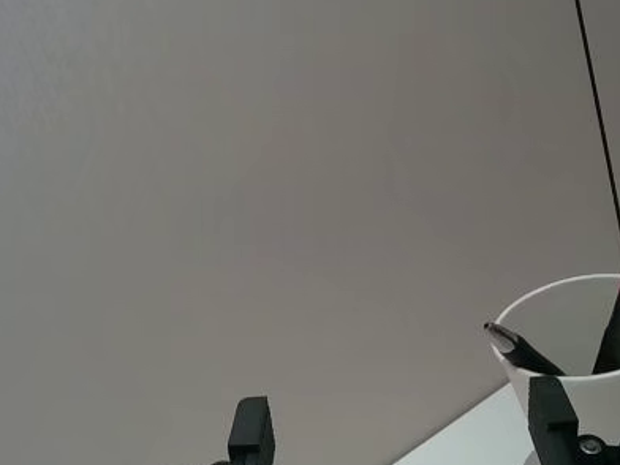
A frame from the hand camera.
Need to know the nearer one: pixel column 52, row 3 or pixel column 478, row 274.
Pixel column 52, row 3.
Need the closer of pixel column 57, row 0 and pixel column 220, row 366 to the camera.
Pixel column 57, row 0.
Tell me which of pixel column 146, row 238 and pixel column 614, row 238 is more distant from the lens.
Pixel column 614, row 238.
